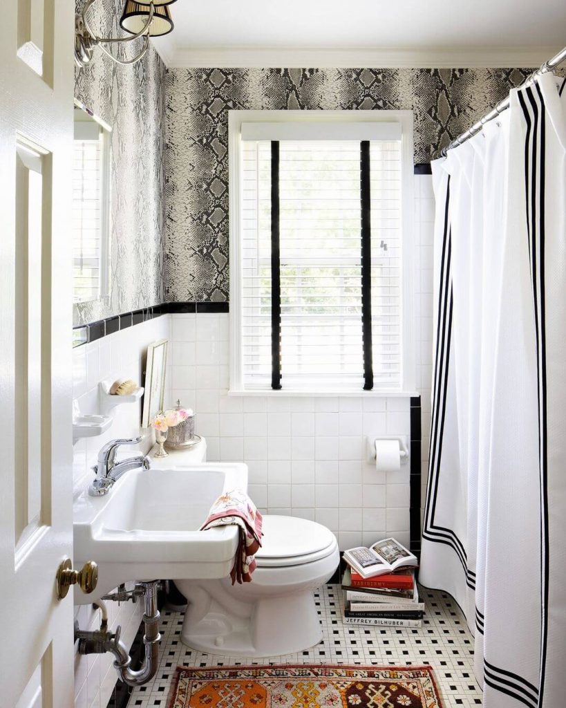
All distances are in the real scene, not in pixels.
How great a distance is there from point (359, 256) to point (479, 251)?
765mm

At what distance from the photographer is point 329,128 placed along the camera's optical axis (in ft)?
9.51

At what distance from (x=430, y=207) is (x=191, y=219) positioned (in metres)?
1.18

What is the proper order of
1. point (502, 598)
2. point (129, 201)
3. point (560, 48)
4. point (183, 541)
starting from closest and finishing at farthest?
1. point (183, 541)
2. point (502, 598)
3. point (129, 201)
4. point (560, 48)

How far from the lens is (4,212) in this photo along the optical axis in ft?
2.29

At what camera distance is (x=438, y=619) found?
2680 mm

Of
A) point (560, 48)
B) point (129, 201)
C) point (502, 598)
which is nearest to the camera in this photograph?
point (502, 598)

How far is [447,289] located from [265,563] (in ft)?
4.57

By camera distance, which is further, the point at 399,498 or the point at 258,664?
the point at 399,498

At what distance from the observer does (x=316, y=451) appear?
2988 millimetres

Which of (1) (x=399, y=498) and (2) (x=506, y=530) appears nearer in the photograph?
(2) (x=506, y=530)

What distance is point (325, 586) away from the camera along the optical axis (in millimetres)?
2982

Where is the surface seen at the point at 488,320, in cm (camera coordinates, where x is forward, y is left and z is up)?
(211, -72, 12)

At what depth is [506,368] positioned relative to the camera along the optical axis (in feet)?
6.16

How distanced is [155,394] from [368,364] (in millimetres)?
1051

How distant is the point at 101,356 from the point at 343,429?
4.76 ft

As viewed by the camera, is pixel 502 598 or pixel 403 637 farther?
pixel 403 637

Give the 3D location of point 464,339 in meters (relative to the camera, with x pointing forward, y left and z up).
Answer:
(2.51, -0.76, 0.06)

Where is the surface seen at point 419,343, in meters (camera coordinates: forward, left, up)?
(2.97, -0.68, 0.05)

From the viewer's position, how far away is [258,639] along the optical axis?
2.40 metres

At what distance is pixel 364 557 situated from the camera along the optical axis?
2820mm

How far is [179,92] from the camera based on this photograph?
291cm

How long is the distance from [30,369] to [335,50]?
102 inches
